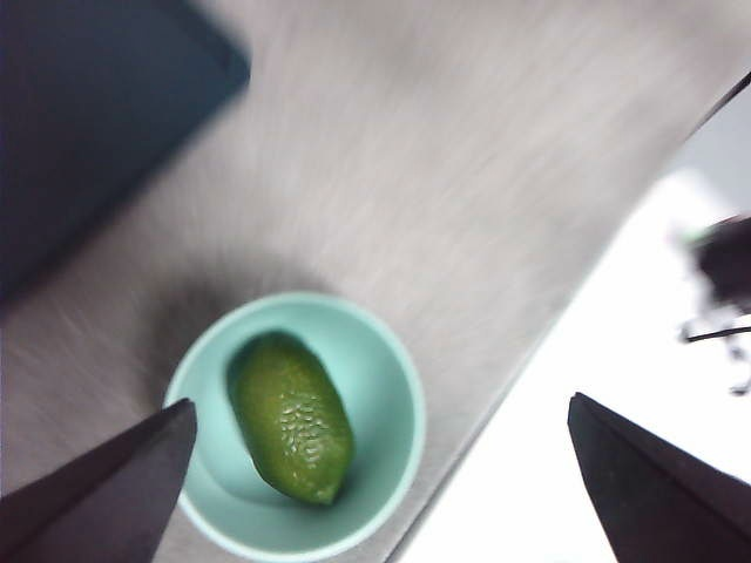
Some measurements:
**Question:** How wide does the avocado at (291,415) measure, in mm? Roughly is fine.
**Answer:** Roughly 50 mm.

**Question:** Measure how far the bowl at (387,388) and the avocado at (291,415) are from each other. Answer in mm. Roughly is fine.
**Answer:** It comes to 52 mm.

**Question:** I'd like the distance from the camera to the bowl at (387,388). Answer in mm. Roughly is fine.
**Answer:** Maybe 277 mm.

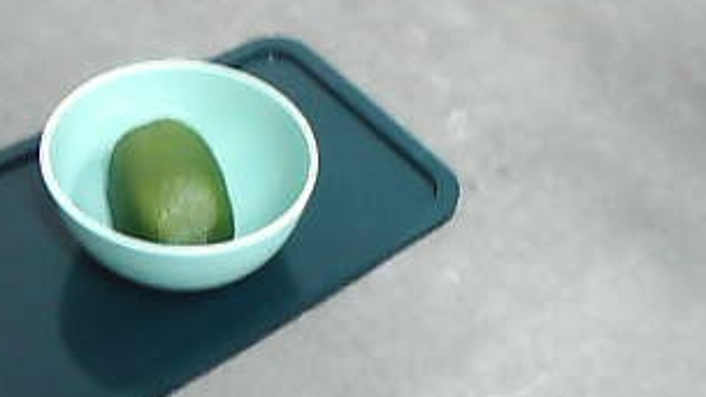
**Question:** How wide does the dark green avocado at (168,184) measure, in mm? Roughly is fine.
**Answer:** Roughly 53 mm.

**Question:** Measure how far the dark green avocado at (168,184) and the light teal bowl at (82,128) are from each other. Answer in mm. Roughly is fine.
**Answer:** It comes to 58 mm.

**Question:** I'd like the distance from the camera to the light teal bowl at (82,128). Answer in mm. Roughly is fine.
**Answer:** Maybe 491 mm.

